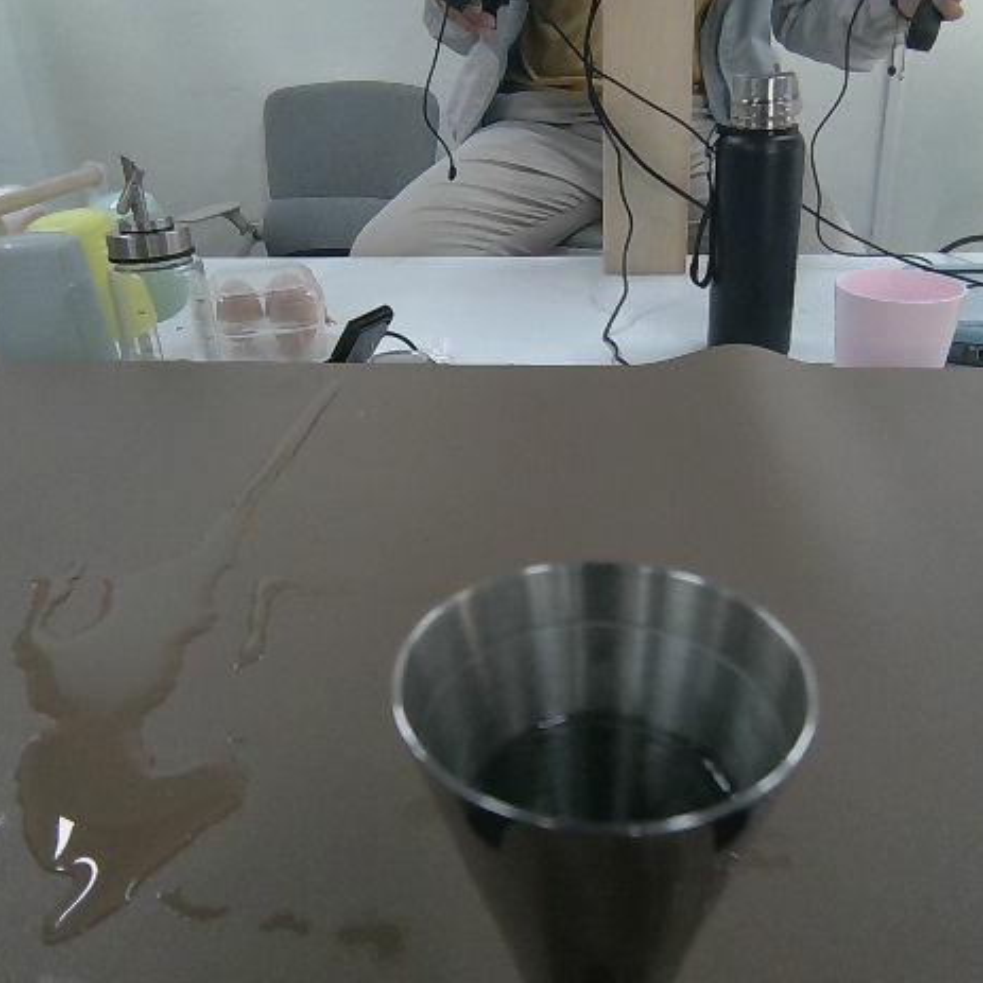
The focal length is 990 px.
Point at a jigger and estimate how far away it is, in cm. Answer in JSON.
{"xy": [604, 718], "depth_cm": 13.3}
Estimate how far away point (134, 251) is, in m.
0.603
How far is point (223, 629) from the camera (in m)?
0.327
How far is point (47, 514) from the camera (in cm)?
40.5
